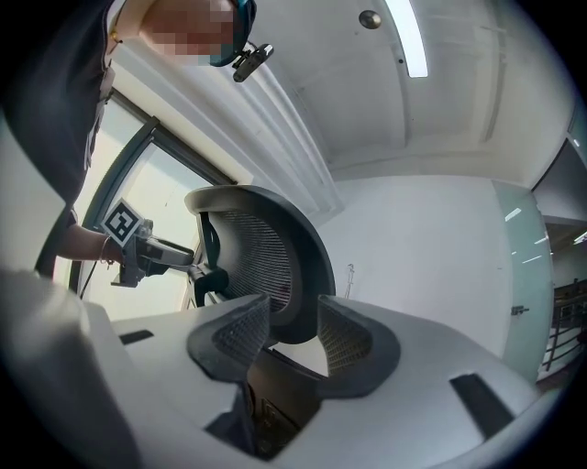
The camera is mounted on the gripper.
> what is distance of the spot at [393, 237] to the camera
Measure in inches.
47.8in.
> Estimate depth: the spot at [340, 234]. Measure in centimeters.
154.8cm.
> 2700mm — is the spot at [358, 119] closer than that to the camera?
Yes.
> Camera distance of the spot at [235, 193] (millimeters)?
132mm.
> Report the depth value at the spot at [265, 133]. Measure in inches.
35.3in.
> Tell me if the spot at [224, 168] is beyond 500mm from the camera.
Yes.
